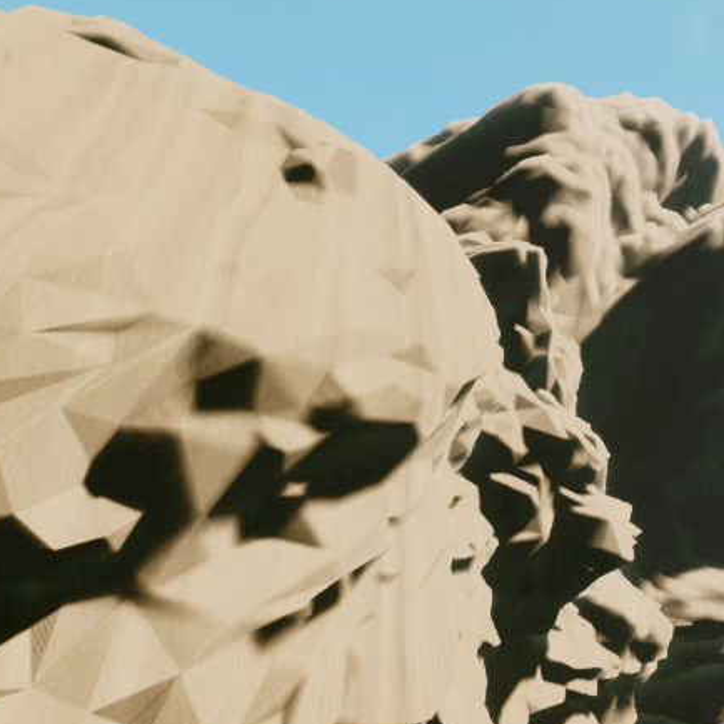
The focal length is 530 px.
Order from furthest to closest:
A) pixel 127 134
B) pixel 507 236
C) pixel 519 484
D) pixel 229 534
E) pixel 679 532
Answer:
pixel 679 532 → pixel 507 236 → pixel 519 484 → pixel 127 134 → pixel 229 534

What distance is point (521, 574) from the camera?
15289 mm

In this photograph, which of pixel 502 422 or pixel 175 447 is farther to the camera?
pixel 502 422

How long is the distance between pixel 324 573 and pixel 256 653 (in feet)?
3.56

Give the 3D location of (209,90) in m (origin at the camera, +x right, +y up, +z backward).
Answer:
(-2.83, 5.07, -9.68)

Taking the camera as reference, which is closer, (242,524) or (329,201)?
(242,524)

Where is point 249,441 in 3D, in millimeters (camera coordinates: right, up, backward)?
(-1241, -857, -6080)

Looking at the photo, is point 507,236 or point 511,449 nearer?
point 511,449

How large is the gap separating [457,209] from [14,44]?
1780cm

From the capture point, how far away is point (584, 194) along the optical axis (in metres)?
23.9

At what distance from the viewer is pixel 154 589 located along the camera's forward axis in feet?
19.1

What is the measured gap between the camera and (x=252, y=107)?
973 centimetres

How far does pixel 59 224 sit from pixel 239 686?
17.4 ft

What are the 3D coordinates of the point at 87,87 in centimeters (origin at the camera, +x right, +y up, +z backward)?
(-436, 440, -834)

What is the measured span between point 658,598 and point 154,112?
30773mm

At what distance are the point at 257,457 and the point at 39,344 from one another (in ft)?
8.18

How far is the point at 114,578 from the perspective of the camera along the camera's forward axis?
574 centimetres

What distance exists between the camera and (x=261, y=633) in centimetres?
619

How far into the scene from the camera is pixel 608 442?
2903 cm

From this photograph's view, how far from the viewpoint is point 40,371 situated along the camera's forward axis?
5.10 metres

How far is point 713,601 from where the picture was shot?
90.0ft

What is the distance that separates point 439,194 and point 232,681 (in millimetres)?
23552

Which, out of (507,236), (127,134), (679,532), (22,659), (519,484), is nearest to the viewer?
(22,659)
